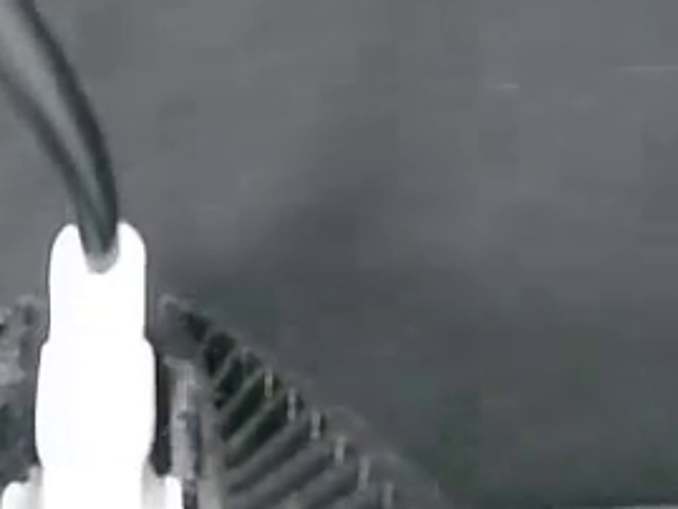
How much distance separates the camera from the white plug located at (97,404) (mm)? ~114 millimetres
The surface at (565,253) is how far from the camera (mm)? ~143 millimetres
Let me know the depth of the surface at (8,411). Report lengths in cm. ~10.8 centimetres
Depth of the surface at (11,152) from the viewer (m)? ~0.134 metres
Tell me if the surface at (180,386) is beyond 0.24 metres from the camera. nope
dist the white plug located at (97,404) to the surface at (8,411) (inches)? ~0.4 inches
